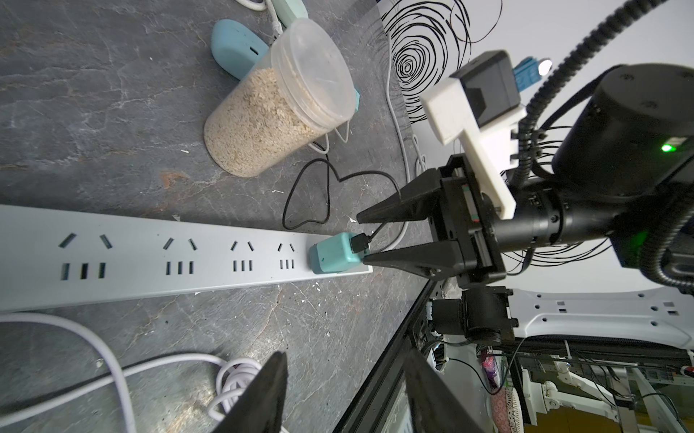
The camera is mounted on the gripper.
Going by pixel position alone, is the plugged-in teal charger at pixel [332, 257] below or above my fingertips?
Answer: above
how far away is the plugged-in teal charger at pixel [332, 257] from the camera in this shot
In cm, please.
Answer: 22.5 cm
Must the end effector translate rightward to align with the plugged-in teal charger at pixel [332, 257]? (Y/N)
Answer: N
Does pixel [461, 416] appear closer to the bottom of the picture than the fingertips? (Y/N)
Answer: Y
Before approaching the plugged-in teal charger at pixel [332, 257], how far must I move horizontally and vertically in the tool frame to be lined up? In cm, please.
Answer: left: 1.2 cm, down: 4.4 cm
